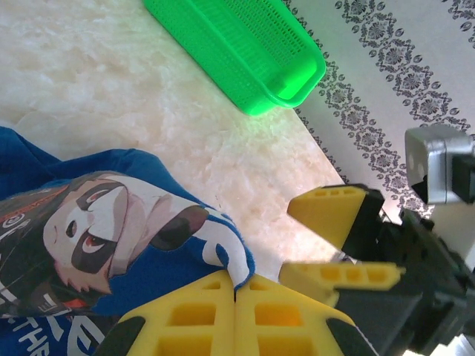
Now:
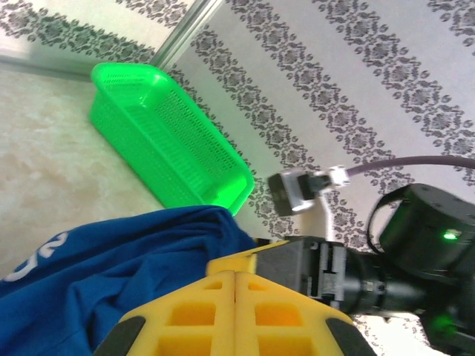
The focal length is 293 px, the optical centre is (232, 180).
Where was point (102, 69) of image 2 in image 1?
out of view
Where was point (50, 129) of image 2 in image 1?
[107, 18]
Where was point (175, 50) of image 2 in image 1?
out of view
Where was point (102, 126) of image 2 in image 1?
[157, 11]
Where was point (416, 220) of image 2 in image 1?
moved
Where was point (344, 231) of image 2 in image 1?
[432, 121]
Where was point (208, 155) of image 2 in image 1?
[273, 38]
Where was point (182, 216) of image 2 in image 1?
moved
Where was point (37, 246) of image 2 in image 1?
[112, 134]
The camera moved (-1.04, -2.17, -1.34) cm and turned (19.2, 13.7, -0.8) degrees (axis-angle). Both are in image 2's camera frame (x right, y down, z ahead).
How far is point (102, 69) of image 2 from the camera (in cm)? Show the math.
Match in image 1: out of view, so can't triangulate
Estimated depth ≈ 52.0 cm
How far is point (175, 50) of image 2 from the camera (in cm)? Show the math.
Match in image 1: out of view, so can't triangulate
Estimated depth ≈ 75.1 cm
